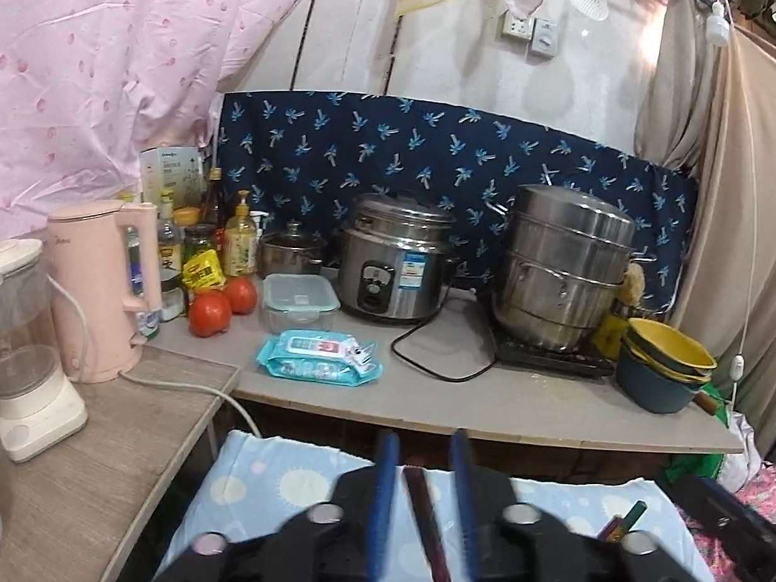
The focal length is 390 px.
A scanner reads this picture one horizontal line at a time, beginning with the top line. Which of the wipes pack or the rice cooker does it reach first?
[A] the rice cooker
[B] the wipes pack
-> A
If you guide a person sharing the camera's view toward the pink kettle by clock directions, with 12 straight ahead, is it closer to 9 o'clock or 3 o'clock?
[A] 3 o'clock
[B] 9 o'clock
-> B
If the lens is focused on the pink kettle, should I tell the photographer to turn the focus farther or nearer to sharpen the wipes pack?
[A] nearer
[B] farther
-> B
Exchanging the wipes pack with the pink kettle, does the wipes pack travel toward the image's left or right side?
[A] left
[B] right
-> A
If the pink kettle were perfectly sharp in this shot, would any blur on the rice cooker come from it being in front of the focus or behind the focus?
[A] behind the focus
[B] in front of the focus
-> A
